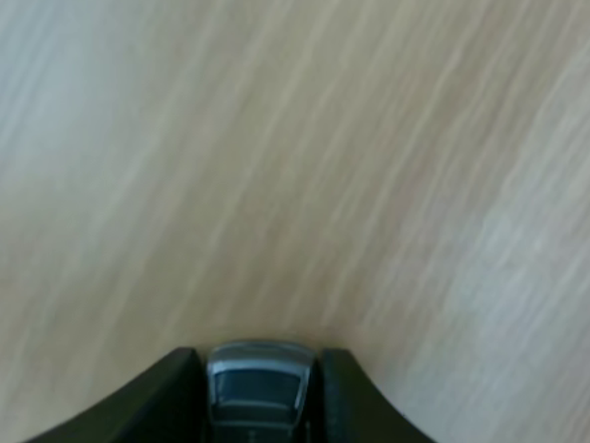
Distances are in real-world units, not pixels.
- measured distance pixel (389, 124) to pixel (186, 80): 4 cm.
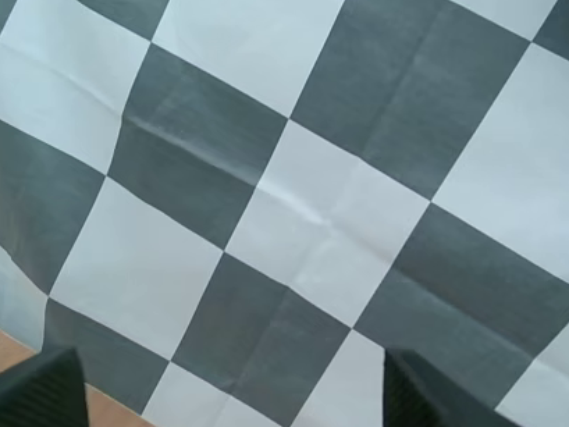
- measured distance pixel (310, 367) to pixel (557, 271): 26 cm.
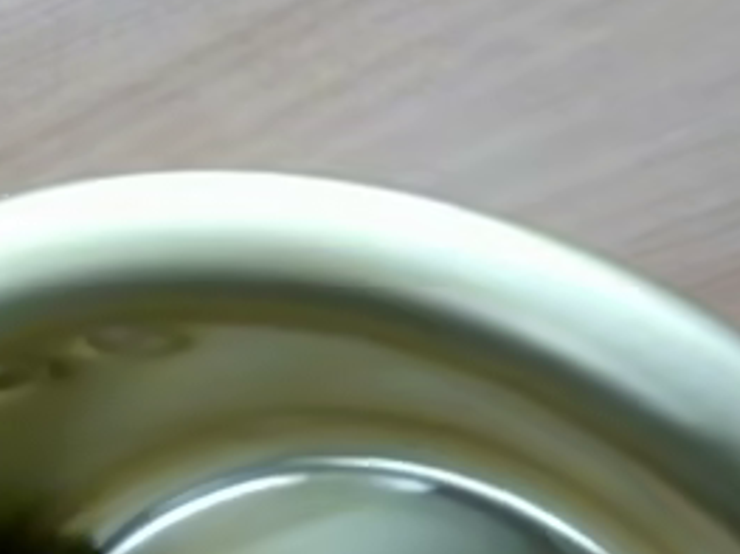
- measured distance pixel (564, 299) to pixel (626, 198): 7 cm.
